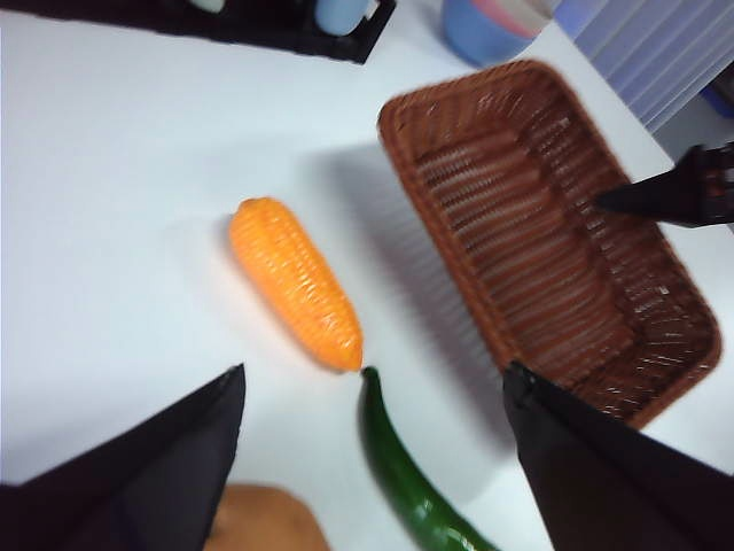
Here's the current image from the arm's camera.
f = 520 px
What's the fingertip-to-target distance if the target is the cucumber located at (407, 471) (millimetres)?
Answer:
206 millimetres
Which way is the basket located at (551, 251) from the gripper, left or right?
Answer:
right
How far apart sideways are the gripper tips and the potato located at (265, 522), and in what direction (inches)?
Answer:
left by 1.9 inches
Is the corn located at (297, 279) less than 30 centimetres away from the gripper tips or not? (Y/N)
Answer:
Y
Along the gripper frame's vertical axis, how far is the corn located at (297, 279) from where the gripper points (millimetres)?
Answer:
down by 47 millimetres
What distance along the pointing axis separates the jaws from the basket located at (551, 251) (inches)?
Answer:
13.0 inches
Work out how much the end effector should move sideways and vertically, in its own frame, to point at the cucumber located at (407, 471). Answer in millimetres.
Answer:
right by 19 millimetres; down by 150 millimetres
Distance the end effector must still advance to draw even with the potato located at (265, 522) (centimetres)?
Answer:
6.2 centimetres
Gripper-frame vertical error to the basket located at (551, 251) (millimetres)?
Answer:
down by 72 millimetres
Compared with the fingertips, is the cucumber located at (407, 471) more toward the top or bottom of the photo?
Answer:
bottom
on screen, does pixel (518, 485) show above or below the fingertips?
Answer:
below
